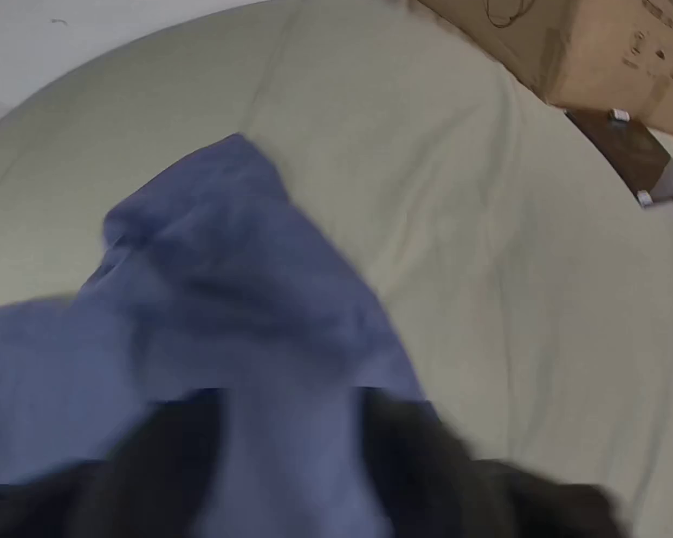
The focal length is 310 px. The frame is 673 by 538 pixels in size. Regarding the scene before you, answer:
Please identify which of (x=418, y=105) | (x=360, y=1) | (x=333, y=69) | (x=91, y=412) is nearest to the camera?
(x=91, y=412)

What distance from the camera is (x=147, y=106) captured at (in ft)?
1.059

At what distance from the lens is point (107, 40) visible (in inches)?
19.93

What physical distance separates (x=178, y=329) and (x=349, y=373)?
0.350ft

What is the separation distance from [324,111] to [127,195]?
214 millimetres

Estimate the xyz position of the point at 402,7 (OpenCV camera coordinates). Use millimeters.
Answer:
(164, -538, 484)

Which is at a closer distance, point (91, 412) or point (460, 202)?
point (91, 412)

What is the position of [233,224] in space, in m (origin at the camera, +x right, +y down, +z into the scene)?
(-0.073, -0.032, 0.208)

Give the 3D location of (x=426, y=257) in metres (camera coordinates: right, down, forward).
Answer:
(0.061, -0.007, 0.206)

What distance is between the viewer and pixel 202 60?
38.1 cm

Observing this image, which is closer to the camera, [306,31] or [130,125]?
[130,125]

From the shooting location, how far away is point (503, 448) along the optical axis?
5.83 inches

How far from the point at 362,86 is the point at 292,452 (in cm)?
34.7

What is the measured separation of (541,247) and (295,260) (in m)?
0.188

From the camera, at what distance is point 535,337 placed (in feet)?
0.586

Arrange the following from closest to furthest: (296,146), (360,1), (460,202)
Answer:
(460,202)
(296,146)
(360,1)

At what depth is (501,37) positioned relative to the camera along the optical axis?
0.350 meters

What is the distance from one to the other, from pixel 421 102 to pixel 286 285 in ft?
0.821

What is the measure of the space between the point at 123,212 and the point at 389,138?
241 mm

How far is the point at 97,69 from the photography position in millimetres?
461

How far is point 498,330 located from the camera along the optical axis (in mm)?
182

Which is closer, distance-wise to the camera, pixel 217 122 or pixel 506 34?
pixel 217 122

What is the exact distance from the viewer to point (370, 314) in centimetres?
18.1
